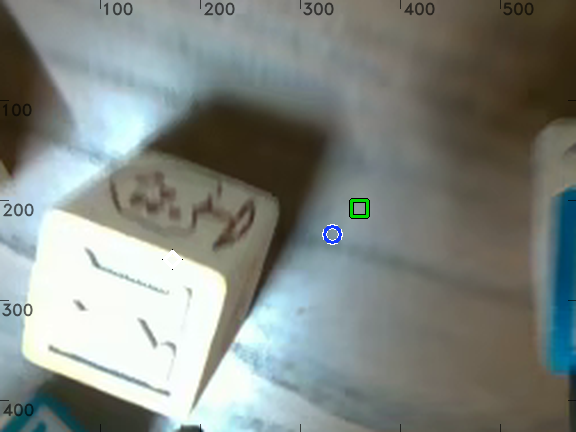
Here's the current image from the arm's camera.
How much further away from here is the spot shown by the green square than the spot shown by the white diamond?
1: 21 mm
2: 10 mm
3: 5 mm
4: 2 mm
1
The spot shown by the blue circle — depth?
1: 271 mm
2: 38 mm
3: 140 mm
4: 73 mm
3
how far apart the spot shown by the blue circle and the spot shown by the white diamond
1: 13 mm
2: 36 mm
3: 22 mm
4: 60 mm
2
